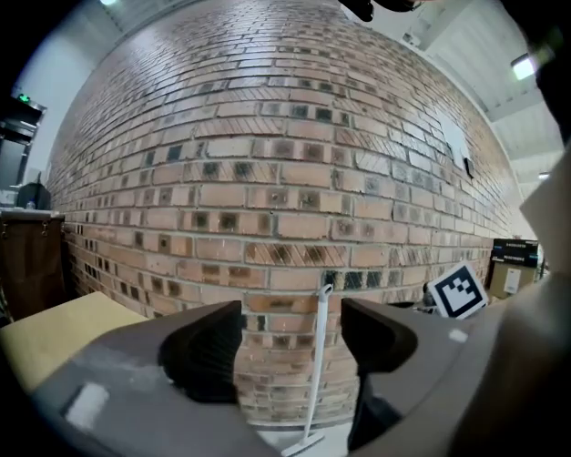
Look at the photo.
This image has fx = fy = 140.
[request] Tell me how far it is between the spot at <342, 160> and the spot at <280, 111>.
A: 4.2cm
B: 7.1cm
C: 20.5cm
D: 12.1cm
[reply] C
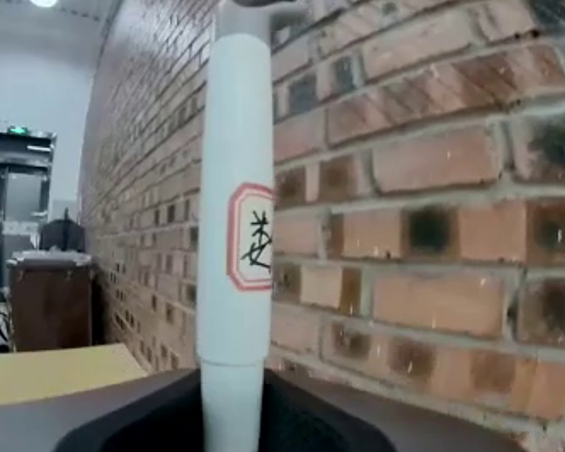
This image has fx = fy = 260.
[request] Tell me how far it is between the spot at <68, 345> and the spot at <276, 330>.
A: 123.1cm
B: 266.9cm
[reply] A
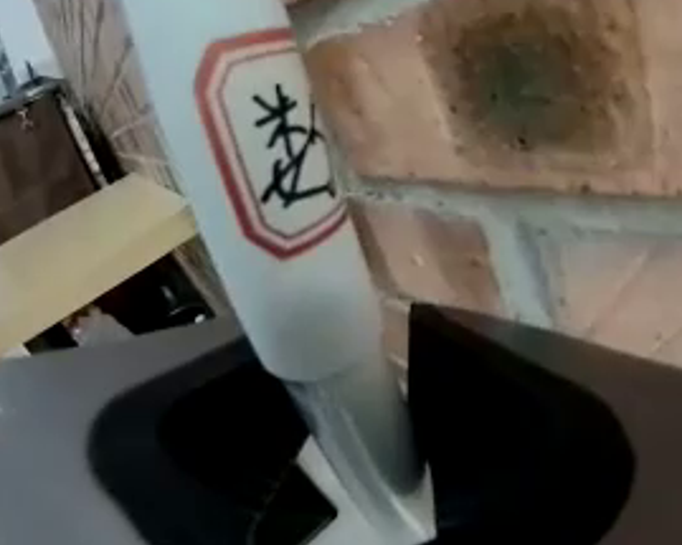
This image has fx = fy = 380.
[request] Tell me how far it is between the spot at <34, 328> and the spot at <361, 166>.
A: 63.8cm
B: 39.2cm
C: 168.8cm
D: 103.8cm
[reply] B
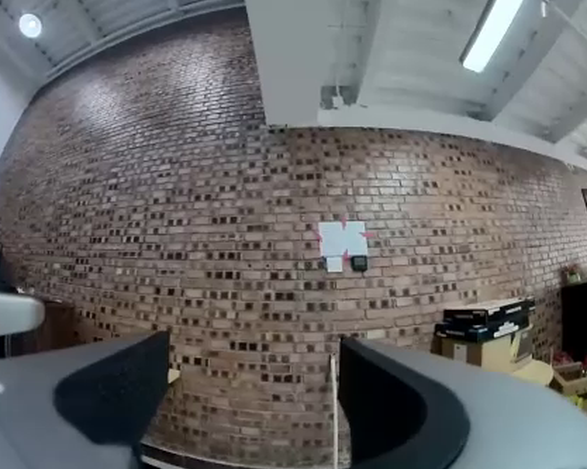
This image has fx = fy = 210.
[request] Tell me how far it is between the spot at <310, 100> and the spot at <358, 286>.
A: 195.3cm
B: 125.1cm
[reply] B
